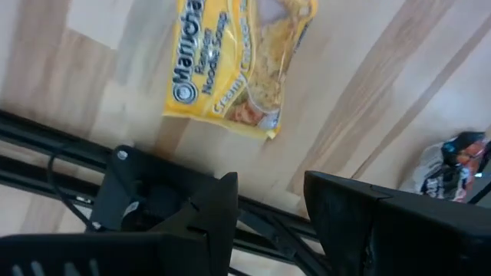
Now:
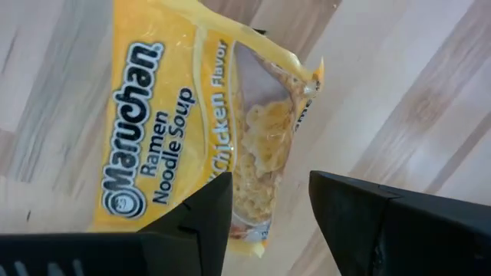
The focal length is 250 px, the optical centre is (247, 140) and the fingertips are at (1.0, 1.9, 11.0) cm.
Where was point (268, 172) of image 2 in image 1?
[276, 70]
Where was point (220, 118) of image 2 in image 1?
[245, 33]
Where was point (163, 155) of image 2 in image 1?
[208, 59]
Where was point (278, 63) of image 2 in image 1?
out of view
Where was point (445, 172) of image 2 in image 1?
[431, 90]
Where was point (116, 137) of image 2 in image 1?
[180, 46]
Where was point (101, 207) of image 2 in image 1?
[170, 95]
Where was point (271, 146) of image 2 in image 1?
[278, 51]
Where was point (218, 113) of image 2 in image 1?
[243, 29]
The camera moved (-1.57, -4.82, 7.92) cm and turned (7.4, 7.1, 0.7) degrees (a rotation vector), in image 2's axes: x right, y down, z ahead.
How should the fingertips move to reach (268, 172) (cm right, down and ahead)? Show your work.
Same point in image 1: (276, 70)
Lens distortion: small
Corrected for the turn = (276, 70) rotated by (-7.4, -7.1, -0.7) degrees = (244, 104)
Disparity in y = 104 - 172 = -68 px
Pixels from centre = 104 - 140 = -36 px
Depth = (focal length * move down - pixels from centre * move ahead) / disparity = (250 * (-4.82) - (-36) * 7.92) / (-68) = (-1205 - (-285.12)) / (-68) = -919.88 / (-68) = 13.5 cm
Right of the camera = (x - centre x) * depth / focal length = (268 - 247) * 13.5 / 250 = 1.1 cm
Down from the camera = (y - centre y) * depth / focal length = (172 - 140) * 13.5 / 250 = 1.7 cm
Offset = (right, down, depth) - fingertips = (1.1, 1.7, 13.5) - (1.0, 1.9, 11.0) = (0.1, -0.2, 2.5) cm
Would closing now pinch that exact spot? no
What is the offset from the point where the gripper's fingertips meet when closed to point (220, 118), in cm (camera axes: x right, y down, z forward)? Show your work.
Same point in image 1: (245, 33)
Lens distortion: small
Corrected for the turn = (245, 33) rotated by (-7.4, -7.1, -0.7) degrees = (214, 69)
Disparity in y = 69 - 118 = -49 px
Pixels from centre = 69 - 140 = -71 px
Depth = (focal length * move down - pixels from centre * move ahead) / disparity = (250 * (-4.82) - (-71) * 7.92) / (-49) = (-1205 - (-562.32)) / (-49) = -642.68 / (-49) = 13.1 cm
Right of the camera = (x - centre x) * depth / focal length = (220 - 247) * 13.1 / 250 = -1.4 cm
Down from the camera = (y - centre y) * depth / focal length = (118 - 140) * 13.1 / 250 = -1.2 cm
Offset = (right, down, depth) - fingertips = (-1.4, -1.2, 13.1) - (1.0, 1.9, 11.0) = (-2.4, -3.1, 2.1) cm
Would closing now pinch that exact spot? no
